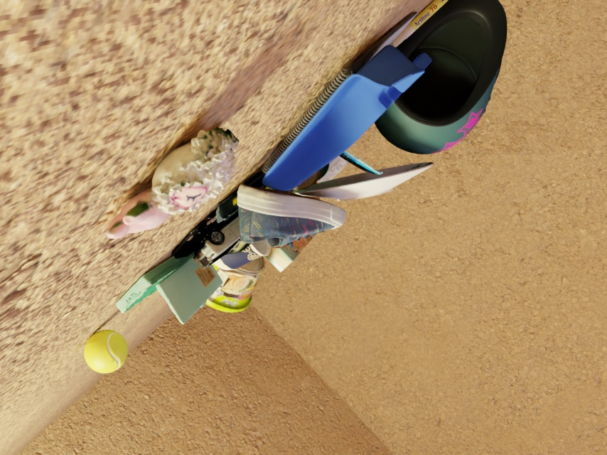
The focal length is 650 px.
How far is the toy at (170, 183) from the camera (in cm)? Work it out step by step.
Edge pixels: (105, 234), (238, 139)
Actual size: about 11.2 cm
Size in pixels = sqrt((238 - 105)^2 + (234 - 139)^2) = 163 px
Distance from the camera = focal length * actual size / size in pixels = 650 * 11.2 / 163 = 44.7 cm
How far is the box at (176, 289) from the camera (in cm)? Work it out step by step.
Edge pixels: (116, 306), (221, 281)
Actual size: about 16.0 cm
Size in pixels = sqrt((221 - 116)^2 + (306 - 281)^2) = 108 px
Distance from the camera = focal length * actual size / size in pixels = 650 * 16.0 / 108 = 96.3 cm
